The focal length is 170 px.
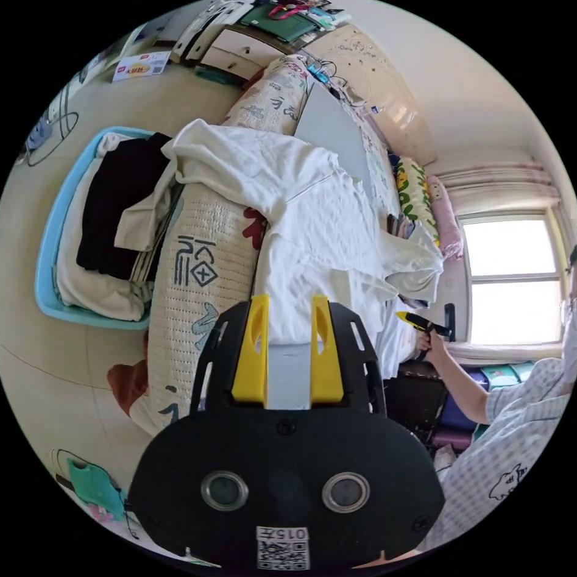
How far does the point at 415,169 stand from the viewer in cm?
102.8

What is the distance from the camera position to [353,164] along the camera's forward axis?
52.7 cm

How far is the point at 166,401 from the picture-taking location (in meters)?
0.16

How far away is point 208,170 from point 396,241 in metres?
0.71

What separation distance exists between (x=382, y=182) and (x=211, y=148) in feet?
3.28

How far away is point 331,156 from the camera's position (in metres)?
0.39

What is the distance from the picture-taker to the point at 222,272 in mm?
220

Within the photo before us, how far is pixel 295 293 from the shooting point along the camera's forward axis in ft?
0.94

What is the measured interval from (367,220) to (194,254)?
53.1 centimetres

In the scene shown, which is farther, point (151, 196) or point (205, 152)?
point (151, 196)

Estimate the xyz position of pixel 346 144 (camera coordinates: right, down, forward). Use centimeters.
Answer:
(23.7, -59.5, 53.0)

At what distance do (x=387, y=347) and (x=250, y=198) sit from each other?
64.7cm

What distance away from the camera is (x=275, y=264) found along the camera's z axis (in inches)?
10.36

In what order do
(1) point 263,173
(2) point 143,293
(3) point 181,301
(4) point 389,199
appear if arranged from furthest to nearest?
(4) point 389,199 > (2) point 143,293 > (1) point 263,173 > (3) point 181,301

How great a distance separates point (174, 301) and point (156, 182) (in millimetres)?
306

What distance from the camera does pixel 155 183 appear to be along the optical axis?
27.0 cm

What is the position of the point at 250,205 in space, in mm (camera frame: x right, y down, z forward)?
(-58, -126, 239)

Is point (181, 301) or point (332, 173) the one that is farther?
point (332, 173)

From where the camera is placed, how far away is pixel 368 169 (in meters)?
0.66

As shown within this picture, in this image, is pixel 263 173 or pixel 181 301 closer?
pixel 181 301

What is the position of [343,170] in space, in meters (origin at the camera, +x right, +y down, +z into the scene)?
(0.169, -0.370, 0.444)

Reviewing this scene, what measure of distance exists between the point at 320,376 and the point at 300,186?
349 mm

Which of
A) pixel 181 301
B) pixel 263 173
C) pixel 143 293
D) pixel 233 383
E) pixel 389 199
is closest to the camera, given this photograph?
pixel 233 383
